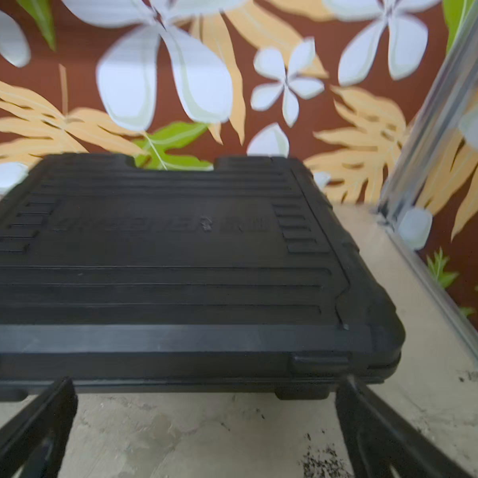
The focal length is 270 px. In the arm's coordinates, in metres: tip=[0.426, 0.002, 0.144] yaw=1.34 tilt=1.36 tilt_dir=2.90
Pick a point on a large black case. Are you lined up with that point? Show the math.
Large black case: pixel (147, 273)
Spot straight below the gripper: (203, 449)
Gap right in the image ~ -0.046 m
Gap up in the image ~ 0.108 m
Image right, in the arm's axes = (cos(yaw), sin(yaw)) = (cos(1.34), sin(1.34)) = (0.229, 0.973)
Image up, in the arm's axes = (-sin(yaw), cos(yaw)) = (-0.973, 0.229)
Move = gap right * image right + gap up * image up = -0.046 * (0.229, 0.973) + 0.108 * (-0.973, 0.229) = (-0.116, -0.020) m
New position = tip + move = (0.426, 0.002) + (-0.116, -0.020) = (0.310, -0.018) m
Length of the move = sqrt((-0.116)**2 + (-0.020)**2) = 0.118 m
Lined up (within 0.02 m)? 0.118 >= 0.02, so no
